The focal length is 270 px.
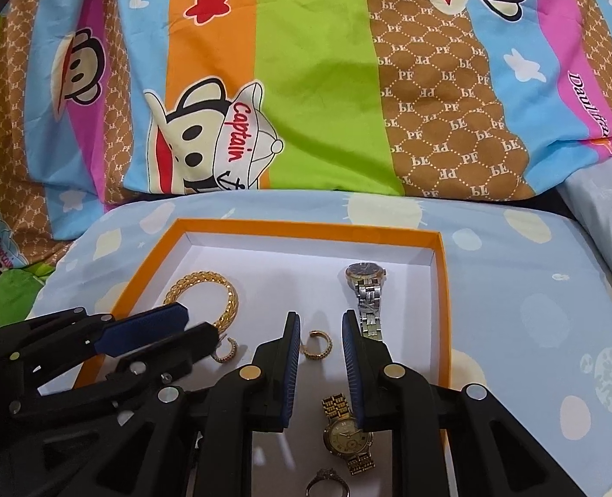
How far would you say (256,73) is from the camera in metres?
0.277

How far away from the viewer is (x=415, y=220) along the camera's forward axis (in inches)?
7.88

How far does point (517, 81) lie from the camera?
205 millimetres

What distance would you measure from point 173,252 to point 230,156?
150 millimetres

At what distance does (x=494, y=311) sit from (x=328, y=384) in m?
0.112

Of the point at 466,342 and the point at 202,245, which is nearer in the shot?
the point at 466,342

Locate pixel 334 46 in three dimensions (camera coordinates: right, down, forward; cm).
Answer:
(2.9, -23.2, 24.5)

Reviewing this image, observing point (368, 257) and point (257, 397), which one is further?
point (368, 257)

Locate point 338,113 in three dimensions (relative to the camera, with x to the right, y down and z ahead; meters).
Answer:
(0.035, -0.151, 0.274)

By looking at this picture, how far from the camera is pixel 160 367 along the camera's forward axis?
0.298 feet

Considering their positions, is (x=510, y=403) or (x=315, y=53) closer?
(x=510, y=403)

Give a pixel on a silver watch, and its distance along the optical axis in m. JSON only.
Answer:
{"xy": [365, 293], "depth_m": 0.154}

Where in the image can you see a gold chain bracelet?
(208, 293)

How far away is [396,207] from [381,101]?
0.141 meters

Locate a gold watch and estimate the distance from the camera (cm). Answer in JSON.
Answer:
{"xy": [348, 434], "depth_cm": 9.8}

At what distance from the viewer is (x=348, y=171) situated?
28.2cm

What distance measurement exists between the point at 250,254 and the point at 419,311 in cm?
13.0

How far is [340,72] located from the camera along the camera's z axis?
25.4 cm

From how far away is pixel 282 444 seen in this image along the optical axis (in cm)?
11.0

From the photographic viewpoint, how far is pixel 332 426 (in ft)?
0.340

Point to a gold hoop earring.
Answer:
(228, 349)

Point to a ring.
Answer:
(327, 491)
